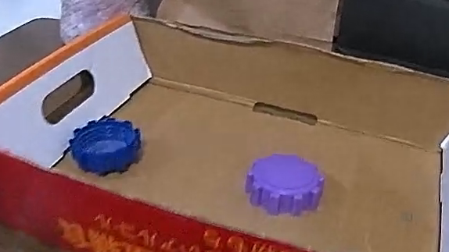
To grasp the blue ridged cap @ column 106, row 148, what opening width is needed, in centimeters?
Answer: 5.6 centimeters
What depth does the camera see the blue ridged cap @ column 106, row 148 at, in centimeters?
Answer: 33.3 centimeters
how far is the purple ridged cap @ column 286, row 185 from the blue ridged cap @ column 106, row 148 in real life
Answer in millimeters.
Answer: 131 millimeters
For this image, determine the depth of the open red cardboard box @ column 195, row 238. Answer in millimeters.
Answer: 221 millimeters
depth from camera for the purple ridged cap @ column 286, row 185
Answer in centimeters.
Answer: 32.1 centimeters
